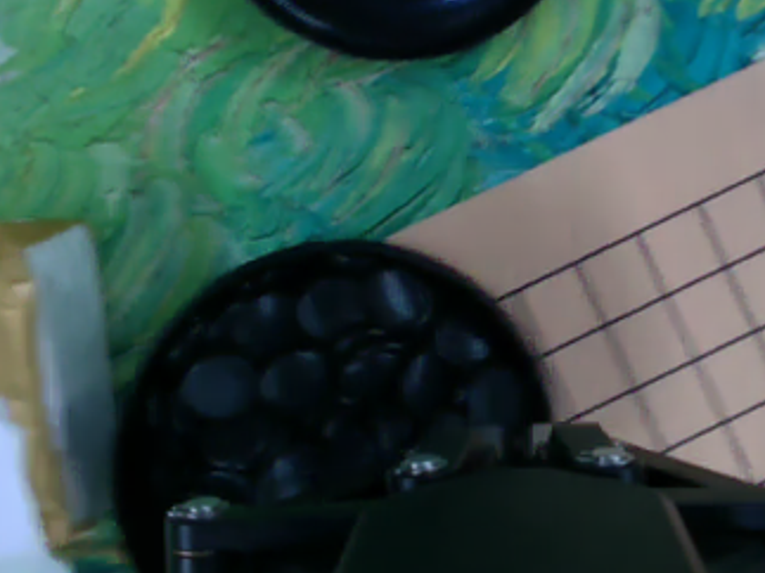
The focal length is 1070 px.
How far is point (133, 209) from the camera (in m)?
0.35
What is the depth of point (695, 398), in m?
0.36
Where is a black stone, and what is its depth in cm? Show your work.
Location: (216, 391)
Edge pixels: (181, 387), (254, 387)
Size in the image = 254 - 181 = 73 px
Actual size: about 2.1 cm
Depth = focal length * actual size / size in the image = 1070 * 2.1 / 73 = 30.8 cm
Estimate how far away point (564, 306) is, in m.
0.36
